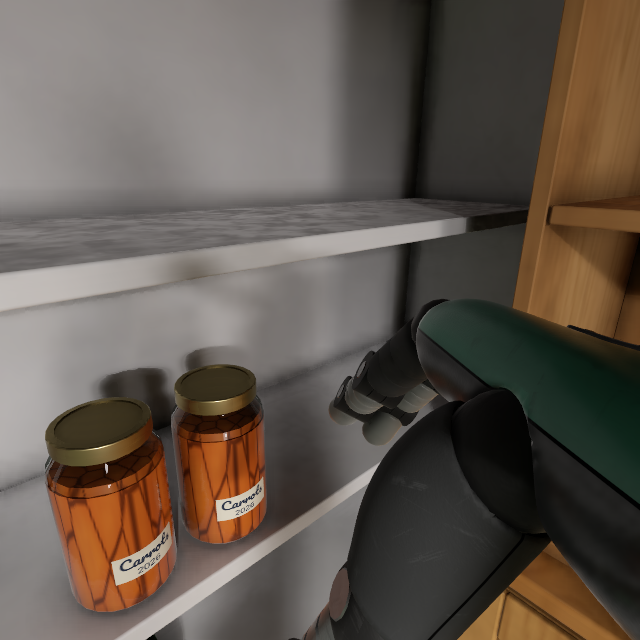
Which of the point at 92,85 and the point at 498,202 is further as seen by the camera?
the point at 498,202

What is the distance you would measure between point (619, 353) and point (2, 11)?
574 millimetres

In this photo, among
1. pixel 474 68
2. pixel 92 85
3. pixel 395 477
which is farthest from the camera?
pixel 474 68

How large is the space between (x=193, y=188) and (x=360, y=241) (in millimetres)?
281

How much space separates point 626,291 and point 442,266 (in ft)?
1.066

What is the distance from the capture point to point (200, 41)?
21.29 inches

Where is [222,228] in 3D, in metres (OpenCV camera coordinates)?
(-0.096, -0.090, 0.421)

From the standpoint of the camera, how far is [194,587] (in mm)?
397

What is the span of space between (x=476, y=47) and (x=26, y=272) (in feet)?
2.700

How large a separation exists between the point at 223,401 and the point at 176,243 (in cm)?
14.7

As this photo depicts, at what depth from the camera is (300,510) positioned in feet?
1.598

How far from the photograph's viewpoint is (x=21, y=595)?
0.387 meters

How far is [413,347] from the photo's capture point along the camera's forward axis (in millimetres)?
165

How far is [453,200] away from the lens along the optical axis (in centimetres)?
85.8

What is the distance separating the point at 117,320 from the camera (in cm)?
55.9

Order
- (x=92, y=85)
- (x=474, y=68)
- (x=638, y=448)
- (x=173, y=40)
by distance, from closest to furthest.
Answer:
(x=638, y=448) < (x=92, y=85) < (x=173, y=40) < (x=474, y=68)

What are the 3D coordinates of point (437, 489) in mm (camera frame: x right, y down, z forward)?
(25, 36, 90)

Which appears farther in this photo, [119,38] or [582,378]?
[119,38]

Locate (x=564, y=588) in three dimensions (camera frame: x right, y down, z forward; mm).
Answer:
(250, 275, 438)

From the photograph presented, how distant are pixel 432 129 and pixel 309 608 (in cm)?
89.5

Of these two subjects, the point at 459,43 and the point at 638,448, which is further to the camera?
the point at 459,43

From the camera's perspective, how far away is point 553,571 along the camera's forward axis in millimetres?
457

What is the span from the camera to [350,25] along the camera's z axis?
69.3cm
